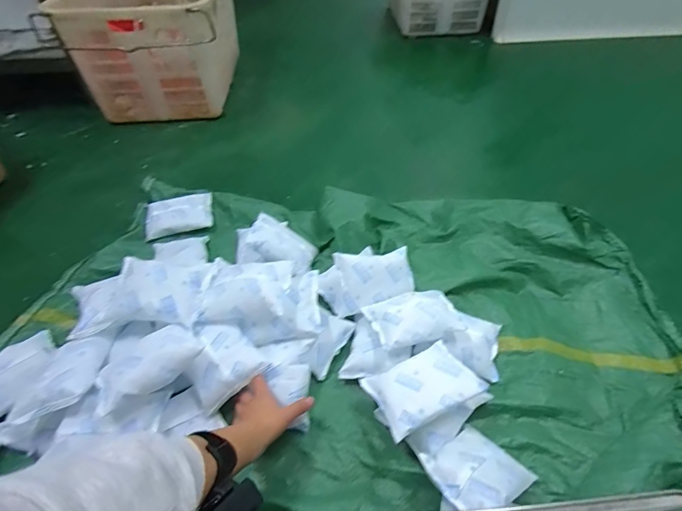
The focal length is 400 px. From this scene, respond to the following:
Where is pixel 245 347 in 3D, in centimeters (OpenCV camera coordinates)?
(-14.9, 14.4, 63.6)

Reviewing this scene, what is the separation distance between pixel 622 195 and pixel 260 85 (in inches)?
49.77

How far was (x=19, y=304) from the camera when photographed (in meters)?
0.849

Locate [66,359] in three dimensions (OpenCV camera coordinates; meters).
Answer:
(-0.406, 0.154, 0.611)

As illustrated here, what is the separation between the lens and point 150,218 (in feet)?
3.124

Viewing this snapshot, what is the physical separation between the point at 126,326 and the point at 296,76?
124.9 centimetres

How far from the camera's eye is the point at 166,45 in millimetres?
1216

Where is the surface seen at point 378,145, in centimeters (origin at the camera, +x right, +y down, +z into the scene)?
(12.3, -35.5, 129.5)

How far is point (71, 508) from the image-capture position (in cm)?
25.9

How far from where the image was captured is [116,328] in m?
0.659

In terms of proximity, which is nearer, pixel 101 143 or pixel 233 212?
pixel 233 212

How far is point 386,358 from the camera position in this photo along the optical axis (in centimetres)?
67.3

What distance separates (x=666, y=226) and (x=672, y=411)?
53.3 centimetres

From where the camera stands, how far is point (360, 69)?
1.660 metres

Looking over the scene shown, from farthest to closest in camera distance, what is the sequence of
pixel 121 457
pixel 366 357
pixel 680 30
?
1. pixel 680 30
2. pixel 366 357
3. pixel 121 457

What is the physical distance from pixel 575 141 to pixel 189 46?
125.2 cm

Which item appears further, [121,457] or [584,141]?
[584,141]

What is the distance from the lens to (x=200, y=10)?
118.0 centimetres

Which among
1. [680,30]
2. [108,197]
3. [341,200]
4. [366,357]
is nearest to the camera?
[366,357]

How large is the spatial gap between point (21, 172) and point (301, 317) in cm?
104.3

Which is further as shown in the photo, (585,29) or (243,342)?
(585,29)

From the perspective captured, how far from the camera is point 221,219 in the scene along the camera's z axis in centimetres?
97.6

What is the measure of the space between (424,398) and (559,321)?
1.209ft
